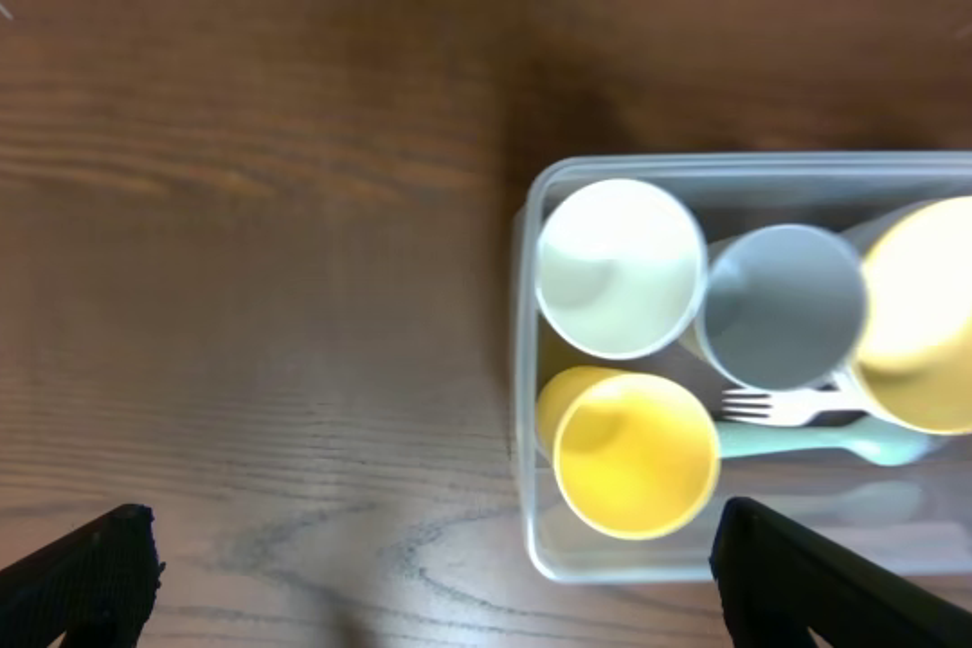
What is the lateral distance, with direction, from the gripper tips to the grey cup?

171mm right, approximately.

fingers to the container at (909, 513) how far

Around 424mm, I'd say.

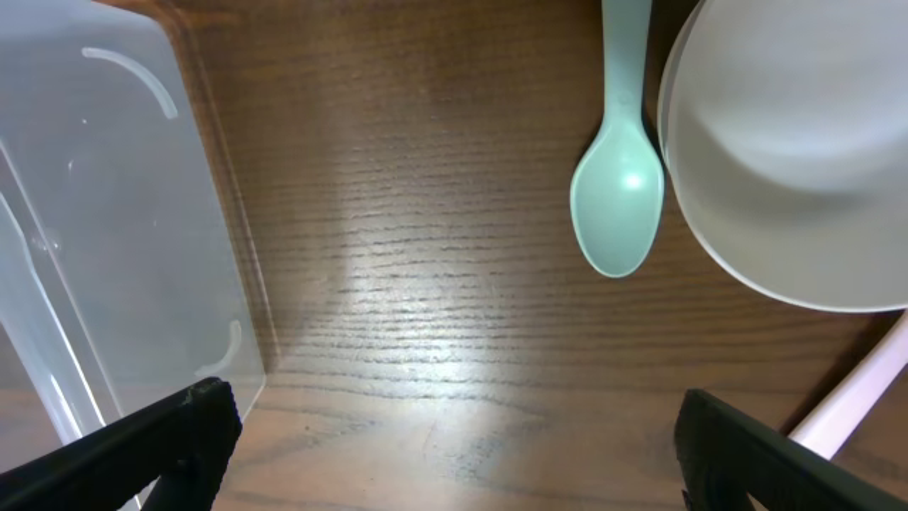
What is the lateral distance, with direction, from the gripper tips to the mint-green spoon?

60mm right, approximately.

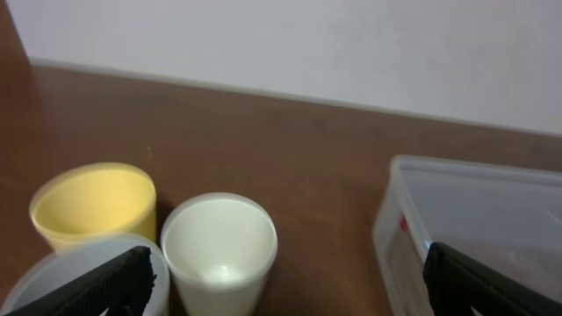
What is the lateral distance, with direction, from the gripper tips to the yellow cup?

158mm left, approximately.

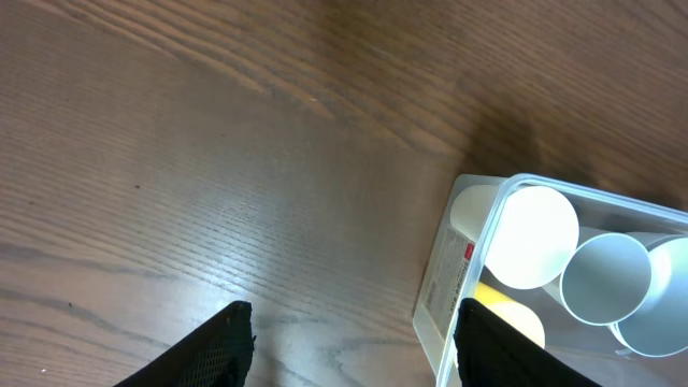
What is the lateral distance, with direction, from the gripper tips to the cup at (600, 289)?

218mm right, approximately.

